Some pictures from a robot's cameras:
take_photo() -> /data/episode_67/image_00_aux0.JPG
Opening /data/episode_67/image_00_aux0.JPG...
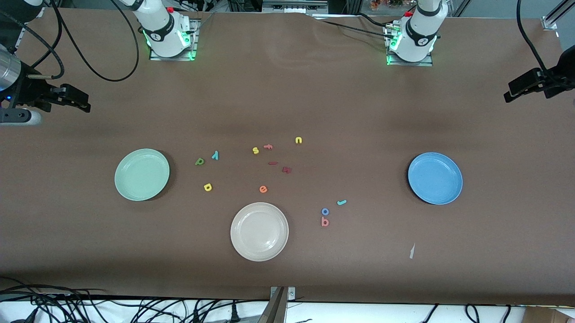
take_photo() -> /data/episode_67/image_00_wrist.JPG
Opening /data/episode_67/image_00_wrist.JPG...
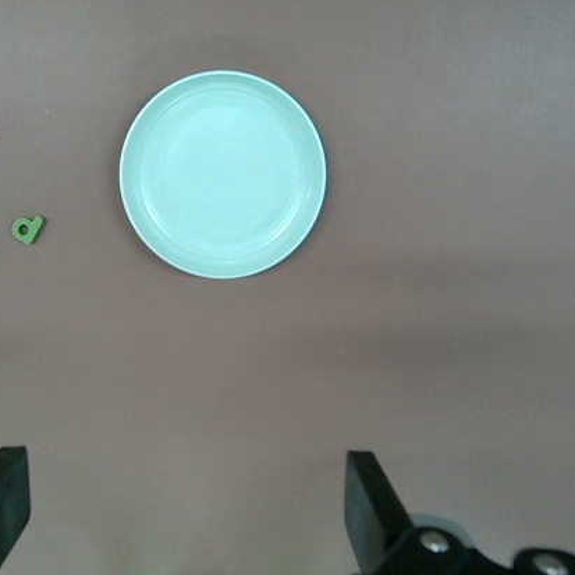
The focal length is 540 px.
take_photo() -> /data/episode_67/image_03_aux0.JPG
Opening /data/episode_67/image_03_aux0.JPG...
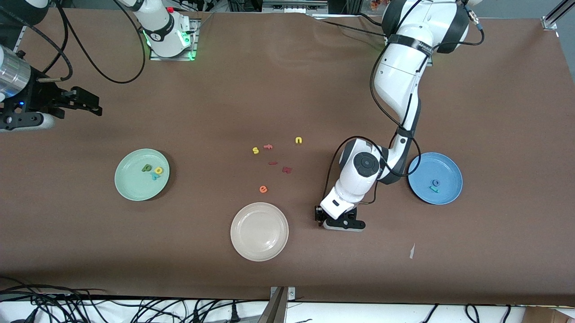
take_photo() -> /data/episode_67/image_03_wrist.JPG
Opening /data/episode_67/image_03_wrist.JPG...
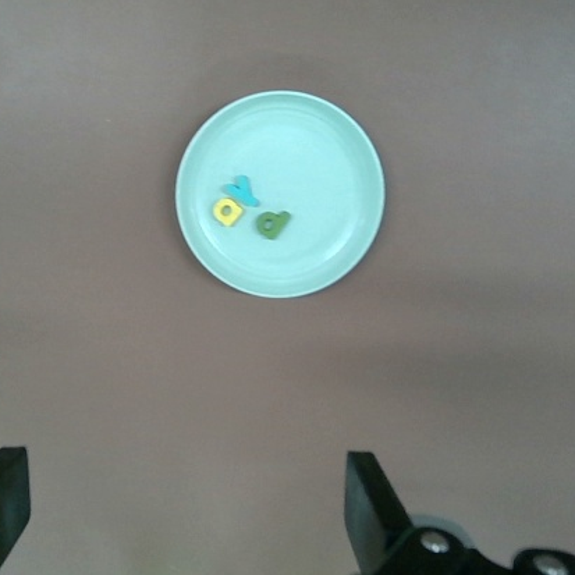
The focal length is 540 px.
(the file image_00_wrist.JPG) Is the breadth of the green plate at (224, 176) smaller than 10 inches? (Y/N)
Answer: Y
